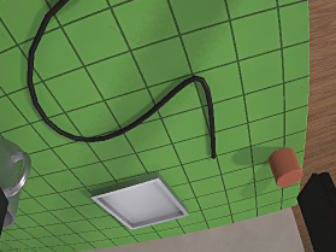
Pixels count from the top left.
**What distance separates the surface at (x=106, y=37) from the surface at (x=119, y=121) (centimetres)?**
They're about 11.2 cm apart.

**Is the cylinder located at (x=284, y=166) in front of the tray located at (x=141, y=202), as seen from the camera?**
Yep.

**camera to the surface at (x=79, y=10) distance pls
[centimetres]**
Roughly 25.9 cm from the viewpoint.

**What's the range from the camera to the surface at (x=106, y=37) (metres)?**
0.283 m from the camera.

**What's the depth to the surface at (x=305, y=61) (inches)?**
It's roughly 12.9 in from the lens.

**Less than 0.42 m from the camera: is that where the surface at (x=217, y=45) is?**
Yep.

